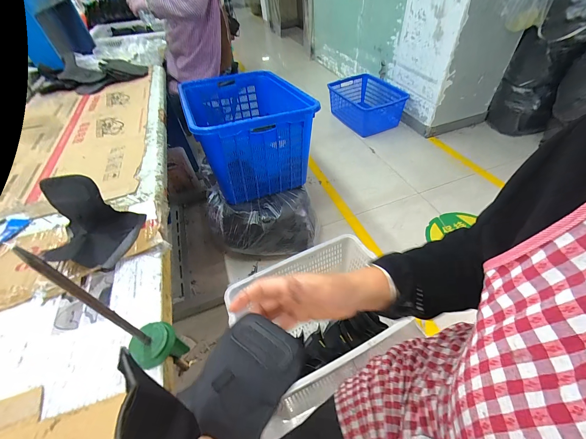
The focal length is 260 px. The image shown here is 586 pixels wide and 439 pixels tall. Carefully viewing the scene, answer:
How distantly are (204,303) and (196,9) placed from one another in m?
1.374

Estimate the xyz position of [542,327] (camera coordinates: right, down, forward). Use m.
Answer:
(0.166, 0.072, 0.173)

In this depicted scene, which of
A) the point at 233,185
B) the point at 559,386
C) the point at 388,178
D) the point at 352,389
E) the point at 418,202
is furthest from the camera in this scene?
the point at 388,178

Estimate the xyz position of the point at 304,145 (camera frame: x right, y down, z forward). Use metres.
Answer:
(0.049, -0.320, 1.133)

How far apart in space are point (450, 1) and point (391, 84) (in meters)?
0.658

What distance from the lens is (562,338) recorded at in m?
0.165

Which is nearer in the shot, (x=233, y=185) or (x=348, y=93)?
(x=233, y=185)

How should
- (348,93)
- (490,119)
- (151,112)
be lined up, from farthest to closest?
(348,93) > (490,119) > (151,112)

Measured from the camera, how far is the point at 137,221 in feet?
1.742

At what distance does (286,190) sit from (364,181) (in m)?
0.658

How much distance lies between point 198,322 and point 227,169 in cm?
67.9

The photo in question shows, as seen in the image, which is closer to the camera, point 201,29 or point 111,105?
point 111,105

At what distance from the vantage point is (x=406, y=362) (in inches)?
16.40

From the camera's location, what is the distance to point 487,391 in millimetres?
186

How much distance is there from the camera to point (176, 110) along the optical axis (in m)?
1.533

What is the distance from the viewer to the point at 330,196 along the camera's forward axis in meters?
1.634

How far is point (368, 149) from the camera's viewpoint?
1.968 metres

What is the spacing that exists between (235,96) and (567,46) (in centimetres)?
191.1

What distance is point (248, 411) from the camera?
0.234 m

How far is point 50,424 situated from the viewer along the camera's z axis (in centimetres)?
31.9

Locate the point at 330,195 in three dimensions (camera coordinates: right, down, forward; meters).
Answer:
(0.233, -0.150, 1.641)

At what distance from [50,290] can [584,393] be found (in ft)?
2.127

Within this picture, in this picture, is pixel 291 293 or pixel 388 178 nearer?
pixel 291 293
